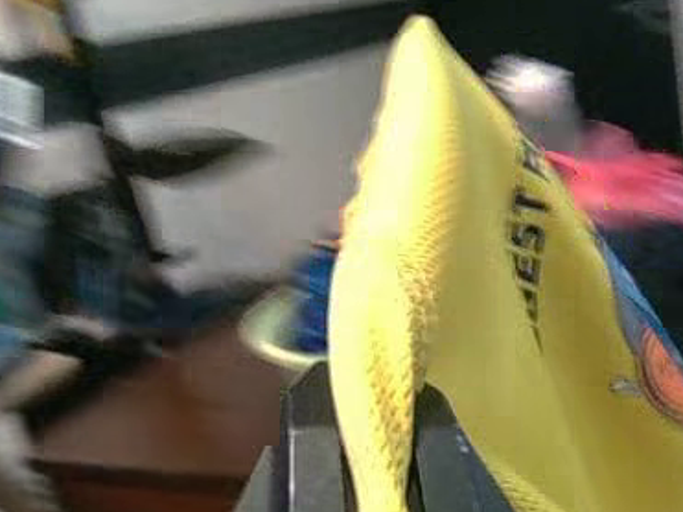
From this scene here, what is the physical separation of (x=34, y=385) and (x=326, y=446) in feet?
3.035

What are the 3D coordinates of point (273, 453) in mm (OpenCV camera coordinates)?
(-7, 21, 79)

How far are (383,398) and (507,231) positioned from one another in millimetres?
85

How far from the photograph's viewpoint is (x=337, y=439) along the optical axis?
0.080 metres

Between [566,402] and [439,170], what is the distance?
7.0 cm

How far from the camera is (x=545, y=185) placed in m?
0.169

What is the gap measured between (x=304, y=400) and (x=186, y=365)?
80.7 centimetres

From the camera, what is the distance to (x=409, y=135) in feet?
0.423

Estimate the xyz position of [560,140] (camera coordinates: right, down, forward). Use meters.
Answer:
(0.274, -0.145, 0.957)

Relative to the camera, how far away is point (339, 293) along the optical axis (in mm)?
96

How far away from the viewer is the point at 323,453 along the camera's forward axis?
0.078 m

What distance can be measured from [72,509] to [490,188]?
2.382 feet

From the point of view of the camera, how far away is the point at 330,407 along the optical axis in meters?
0.084

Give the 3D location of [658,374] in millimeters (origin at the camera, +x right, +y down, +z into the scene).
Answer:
(72, 27, 173)

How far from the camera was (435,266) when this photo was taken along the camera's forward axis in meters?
0.104

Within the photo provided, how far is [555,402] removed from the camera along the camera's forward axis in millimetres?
153

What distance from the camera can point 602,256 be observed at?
0.178 metres

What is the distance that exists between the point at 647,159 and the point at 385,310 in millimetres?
843
